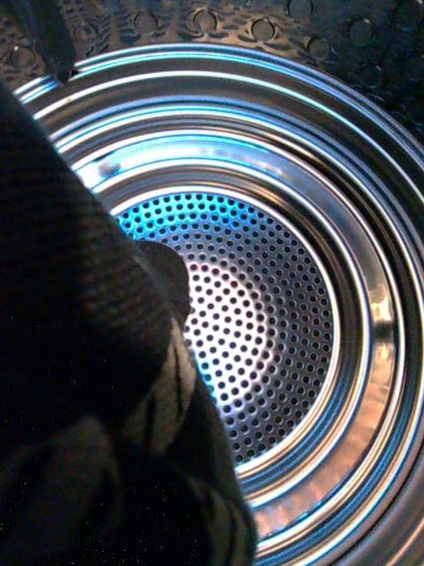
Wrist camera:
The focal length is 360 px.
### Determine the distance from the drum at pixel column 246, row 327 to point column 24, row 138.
37.5 centimetres

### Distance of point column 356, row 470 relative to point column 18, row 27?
54.1 centimetres

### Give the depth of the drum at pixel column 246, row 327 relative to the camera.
42.0 centimetres

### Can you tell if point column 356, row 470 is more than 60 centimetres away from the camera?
No

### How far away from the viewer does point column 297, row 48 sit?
37.9 centimetres

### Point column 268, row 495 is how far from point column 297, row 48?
45.8 centimetres

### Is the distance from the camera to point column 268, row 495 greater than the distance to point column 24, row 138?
Yes

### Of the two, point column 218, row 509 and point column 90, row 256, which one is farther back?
Point column 218, row 509

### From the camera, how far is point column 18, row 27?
36.0 centimetres

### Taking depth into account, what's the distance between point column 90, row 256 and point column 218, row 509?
7.2 centimetres

